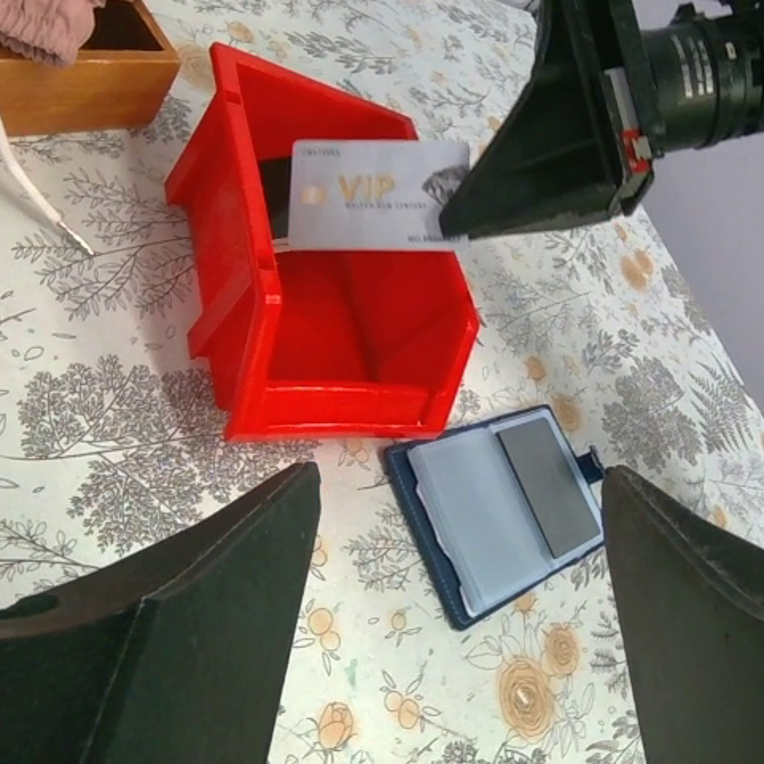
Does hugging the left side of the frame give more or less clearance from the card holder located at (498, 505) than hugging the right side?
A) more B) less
A) more
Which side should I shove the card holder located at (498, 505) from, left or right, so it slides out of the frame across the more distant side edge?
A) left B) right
B) right
